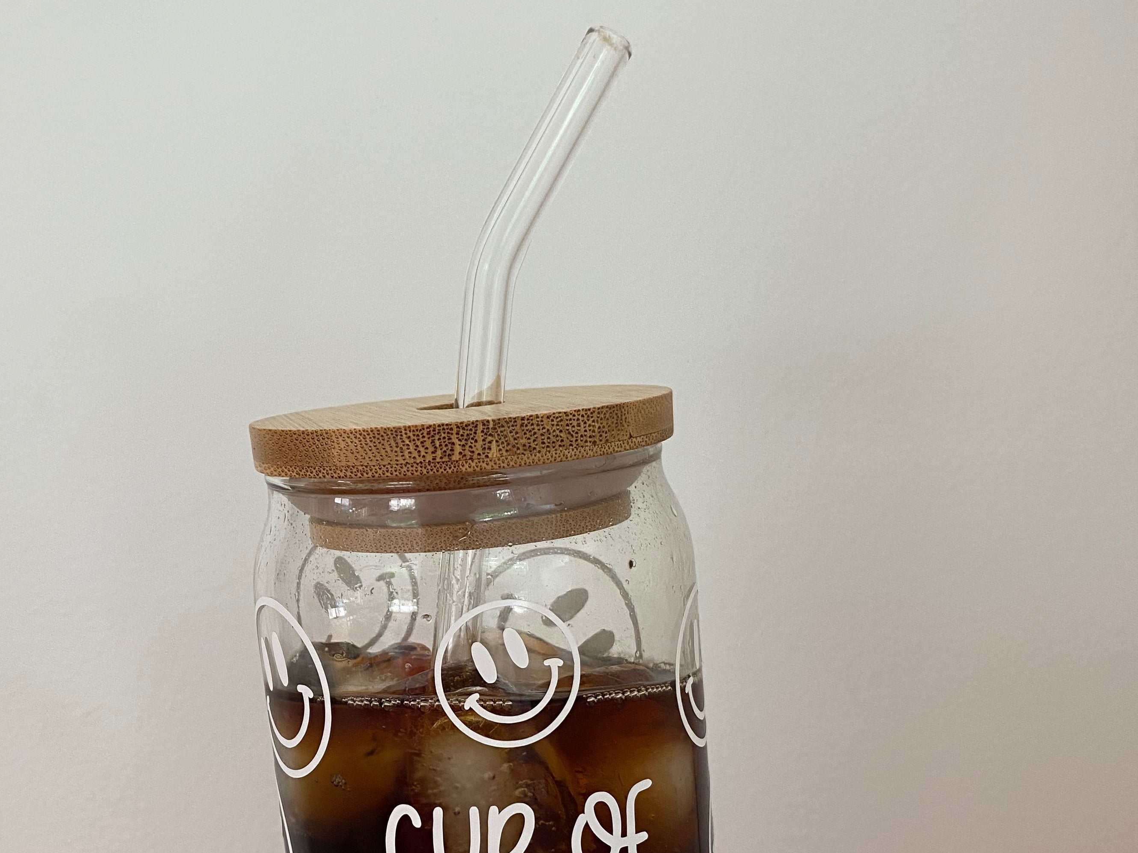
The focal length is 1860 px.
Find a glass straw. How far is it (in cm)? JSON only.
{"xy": [504, 276], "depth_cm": 32.7}
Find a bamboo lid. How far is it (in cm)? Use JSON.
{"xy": [463, 435], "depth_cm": 29.1}
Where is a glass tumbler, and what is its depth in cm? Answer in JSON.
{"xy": [494, 787], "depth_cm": 30.6}
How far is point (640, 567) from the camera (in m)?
0.334
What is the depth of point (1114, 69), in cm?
40.3
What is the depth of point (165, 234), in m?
0.414
